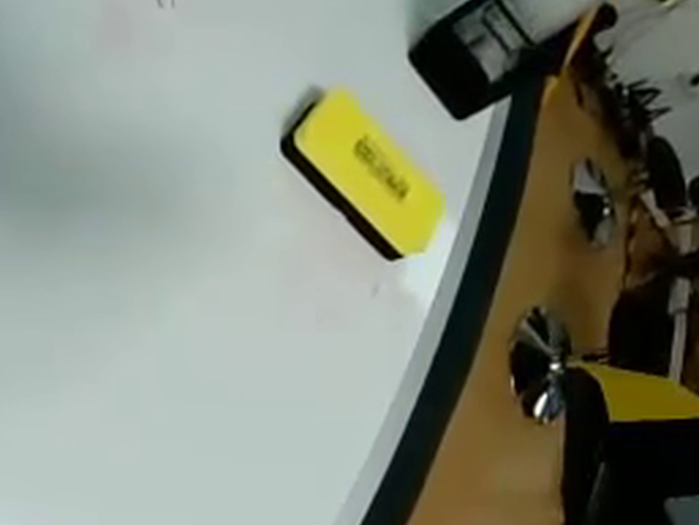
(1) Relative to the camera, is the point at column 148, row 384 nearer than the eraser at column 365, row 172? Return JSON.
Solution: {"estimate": true}
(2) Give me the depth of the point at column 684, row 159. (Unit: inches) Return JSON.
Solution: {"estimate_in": 112.8}
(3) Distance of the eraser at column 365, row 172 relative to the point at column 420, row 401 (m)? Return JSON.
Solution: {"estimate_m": 0.156}
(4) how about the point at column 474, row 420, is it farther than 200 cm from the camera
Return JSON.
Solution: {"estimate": false}
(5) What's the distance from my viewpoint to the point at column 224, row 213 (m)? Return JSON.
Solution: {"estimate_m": 0.305}
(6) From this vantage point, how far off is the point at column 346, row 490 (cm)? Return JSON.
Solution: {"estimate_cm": 32.5}
